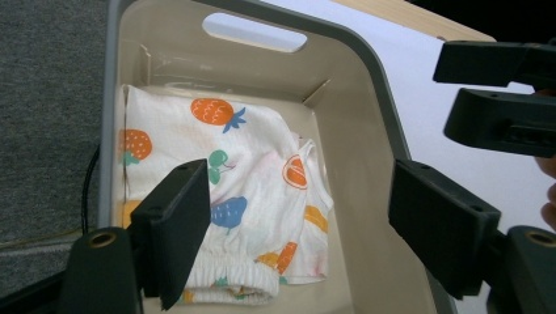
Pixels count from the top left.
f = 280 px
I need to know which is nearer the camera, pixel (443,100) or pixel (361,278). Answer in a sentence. That would be pixel (361,278).
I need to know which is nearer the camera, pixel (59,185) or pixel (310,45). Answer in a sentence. That would be pixel (310,45).
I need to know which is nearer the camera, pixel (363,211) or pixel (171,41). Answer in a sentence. That would be pixel (171,41).
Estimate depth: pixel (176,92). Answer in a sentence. Pixel (176,92) sits about 23.1 cm away.
